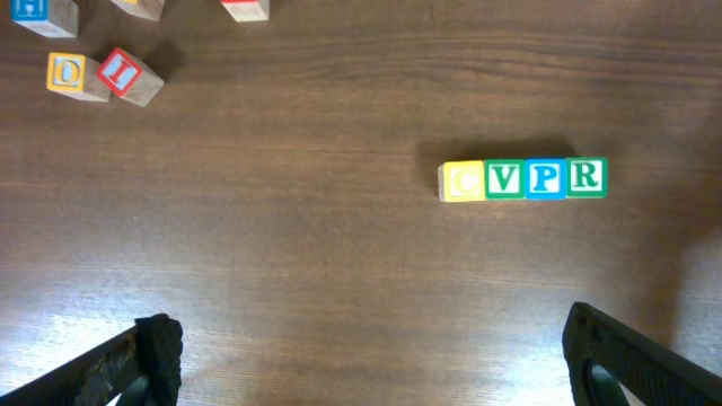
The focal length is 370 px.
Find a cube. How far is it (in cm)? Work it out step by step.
Location: (588, 174)
Endpoints: (568, 178), (607, 178)
Apparent size = 607 − 568 = 39 px
True size ≈ 2.9 cm
Distance from the camera = focal length × true size ÷ apparent size = 370 × 2.9 ÷ 39 = 27.5 cm
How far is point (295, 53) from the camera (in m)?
0.31
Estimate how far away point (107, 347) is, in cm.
7.2
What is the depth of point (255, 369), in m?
0.32
